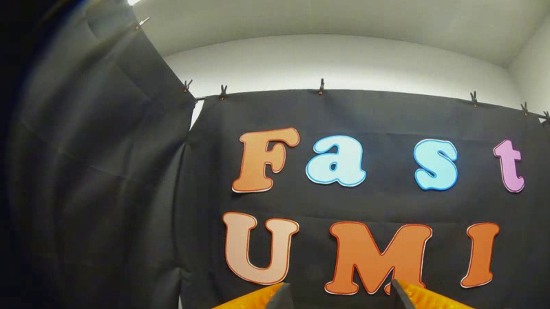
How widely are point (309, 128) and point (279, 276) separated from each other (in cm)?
46.9

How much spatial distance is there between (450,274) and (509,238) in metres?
0.233

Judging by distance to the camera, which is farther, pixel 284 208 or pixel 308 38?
pixel 308 38

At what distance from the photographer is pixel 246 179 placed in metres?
0.617

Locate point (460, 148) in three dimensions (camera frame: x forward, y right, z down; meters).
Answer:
(0.457, 0.510, -0.033)

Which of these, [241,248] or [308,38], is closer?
[241,248]

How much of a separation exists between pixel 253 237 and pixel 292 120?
39.0 cm

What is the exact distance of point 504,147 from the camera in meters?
0.398

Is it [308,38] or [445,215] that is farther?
[308,38]

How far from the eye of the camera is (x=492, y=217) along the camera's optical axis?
0.348 metres

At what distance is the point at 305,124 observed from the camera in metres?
0.629

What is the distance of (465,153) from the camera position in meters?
0.446

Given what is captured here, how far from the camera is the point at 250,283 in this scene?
0.513 metres

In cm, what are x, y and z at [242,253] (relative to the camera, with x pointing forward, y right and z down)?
(53.7, -10.3, 29.4)

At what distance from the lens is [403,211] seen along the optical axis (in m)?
0.450

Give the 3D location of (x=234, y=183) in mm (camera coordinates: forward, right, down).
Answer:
(625, -120, 91)

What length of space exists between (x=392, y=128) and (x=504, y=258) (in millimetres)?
568

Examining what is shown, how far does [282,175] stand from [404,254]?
0.390m

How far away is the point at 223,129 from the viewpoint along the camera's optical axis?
2.331ft

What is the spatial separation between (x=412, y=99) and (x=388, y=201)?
1.243 ft

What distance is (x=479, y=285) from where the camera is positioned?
0.944 ft
